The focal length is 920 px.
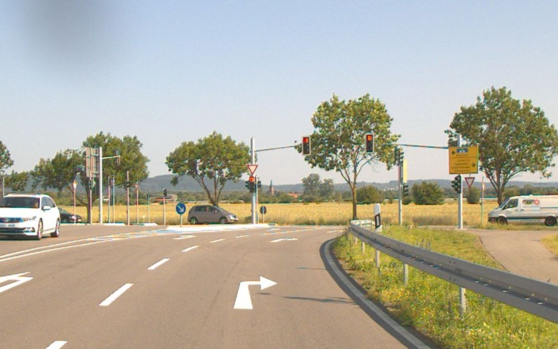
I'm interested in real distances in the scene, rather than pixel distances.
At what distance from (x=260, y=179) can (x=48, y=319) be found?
56.2 metres

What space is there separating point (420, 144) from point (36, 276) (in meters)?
49.7

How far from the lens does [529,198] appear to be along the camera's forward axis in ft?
238

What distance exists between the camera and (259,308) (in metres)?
12.2

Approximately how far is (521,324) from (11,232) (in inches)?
878

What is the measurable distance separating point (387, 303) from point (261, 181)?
54052mm

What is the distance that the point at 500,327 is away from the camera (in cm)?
993

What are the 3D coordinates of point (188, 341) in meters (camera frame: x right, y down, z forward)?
(-0.94, 1.66, 9.50)

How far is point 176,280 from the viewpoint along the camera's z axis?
1599 centimetres

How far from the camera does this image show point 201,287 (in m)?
14.9

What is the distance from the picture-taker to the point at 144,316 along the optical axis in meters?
11.3

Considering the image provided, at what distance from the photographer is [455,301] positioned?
38.4 ft

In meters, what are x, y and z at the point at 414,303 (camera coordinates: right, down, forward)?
(1.78, 1.62, 12.16)

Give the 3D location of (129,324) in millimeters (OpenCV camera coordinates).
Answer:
(-1723, 1647, 10521)

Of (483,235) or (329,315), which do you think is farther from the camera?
(483,235)

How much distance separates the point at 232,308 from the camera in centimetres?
1218

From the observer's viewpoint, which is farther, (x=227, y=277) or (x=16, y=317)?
(x=227, y=277)

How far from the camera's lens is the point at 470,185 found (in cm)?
6244

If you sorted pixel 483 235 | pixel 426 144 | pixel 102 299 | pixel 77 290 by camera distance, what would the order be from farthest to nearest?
pixel 426 144 → pixel 483 235 → pixel 77 290 → pixel 102 299

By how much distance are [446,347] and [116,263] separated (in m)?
11.2

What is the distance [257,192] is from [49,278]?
48.5m

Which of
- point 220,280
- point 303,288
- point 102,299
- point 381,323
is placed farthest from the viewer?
point 220,280

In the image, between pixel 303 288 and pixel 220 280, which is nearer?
pixel 303 288
